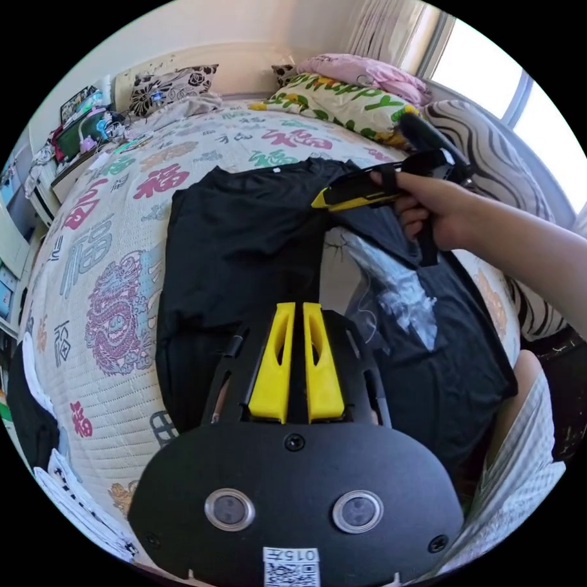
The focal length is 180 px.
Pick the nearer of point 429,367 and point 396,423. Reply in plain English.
point 396,423
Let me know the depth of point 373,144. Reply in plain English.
Roughly 66.8 cm.
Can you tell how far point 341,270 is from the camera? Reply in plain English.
I'd estimate 24.5 cm.
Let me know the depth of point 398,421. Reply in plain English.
Somewhere near 17.1 cm.
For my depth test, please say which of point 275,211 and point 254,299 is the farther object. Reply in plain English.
That's point 275,211.
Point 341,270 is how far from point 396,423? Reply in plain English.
Estimated: 21.9 cm.
